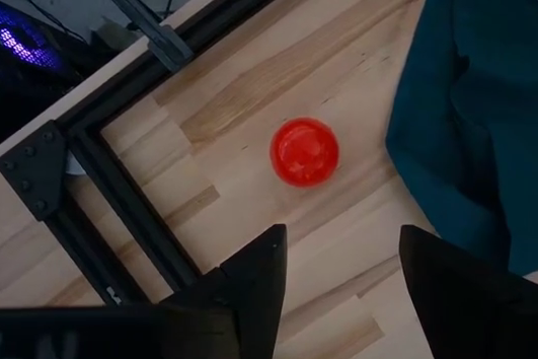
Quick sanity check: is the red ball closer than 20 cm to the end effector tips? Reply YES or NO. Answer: YES
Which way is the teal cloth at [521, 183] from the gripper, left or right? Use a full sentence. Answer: With respect to the fingers, the teal cloth is located on the right.
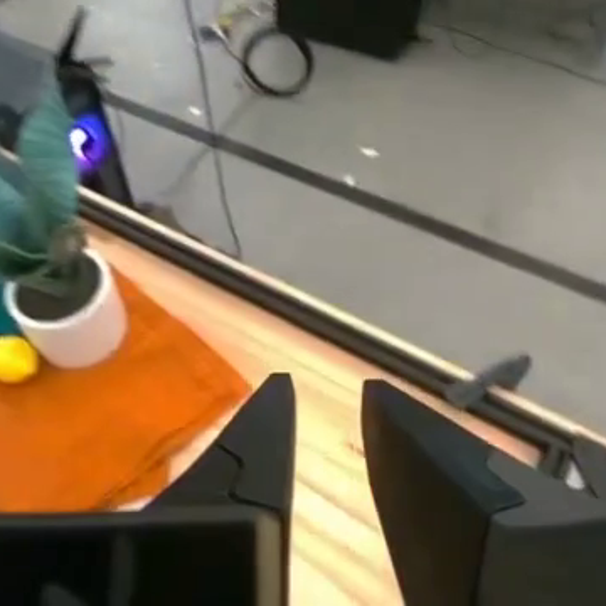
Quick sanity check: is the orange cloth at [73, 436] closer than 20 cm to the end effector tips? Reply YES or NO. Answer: NO
